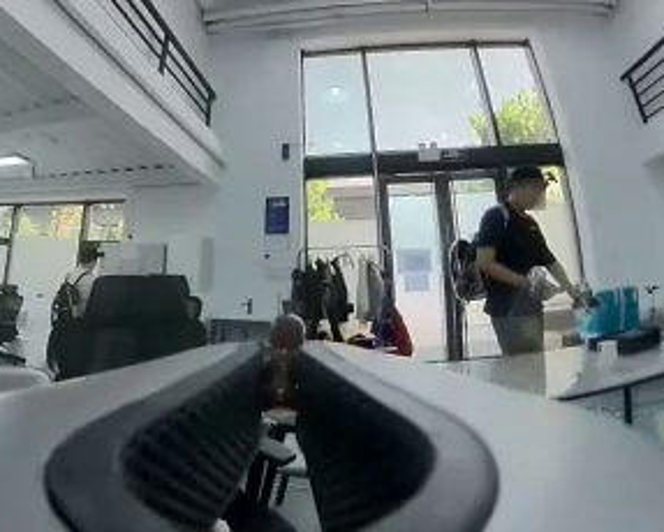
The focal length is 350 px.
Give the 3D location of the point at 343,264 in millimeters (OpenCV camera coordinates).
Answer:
(126, -9, 3807)

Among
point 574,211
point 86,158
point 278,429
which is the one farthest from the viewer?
point 574,211

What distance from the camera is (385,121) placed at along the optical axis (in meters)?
4.002

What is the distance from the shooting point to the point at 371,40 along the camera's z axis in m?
3.974

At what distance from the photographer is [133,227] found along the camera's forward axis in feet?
12.558

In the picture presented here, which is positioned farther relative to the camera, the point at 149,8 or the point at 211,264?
the point at 211,264

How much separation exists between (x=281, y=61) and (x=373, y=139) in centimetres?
163.3

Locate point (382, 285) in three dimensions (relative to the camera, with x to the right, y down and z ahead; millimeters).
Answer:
(505, 200, 3545)

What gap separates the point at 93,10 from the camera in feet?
4.398

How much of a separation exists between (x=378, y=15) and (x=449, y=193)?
8.181 feet

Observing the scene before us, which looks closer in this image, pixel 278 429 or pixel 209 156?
pixel 278 429

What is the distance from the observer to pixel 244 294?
3764 millimetres

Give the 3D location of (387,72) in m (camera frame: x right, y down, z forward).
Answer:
(0.788, -2.453, 4.050)

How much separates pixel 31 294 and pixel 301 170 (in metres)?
4.191

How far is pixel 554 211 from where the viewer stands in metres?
3.889

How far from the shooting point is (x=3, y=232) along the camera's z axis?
4.071 m

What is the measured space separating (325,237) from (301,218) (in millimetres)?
346

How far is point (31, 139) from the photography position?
8.512ft

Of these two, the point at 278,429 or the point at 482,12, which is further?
the point at 482,12

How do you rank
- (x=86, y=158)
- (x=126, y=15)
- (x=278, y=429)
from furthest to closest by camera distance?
1. (x=86, y=158)
2. (x=126, y=15)
3. (x=278, y=429)

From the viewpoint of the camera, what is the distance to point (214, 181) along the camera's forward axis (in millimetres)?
3680

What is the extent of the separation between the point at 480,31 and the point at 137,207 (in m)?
5.021

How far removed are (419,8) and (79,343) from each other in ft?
15.420
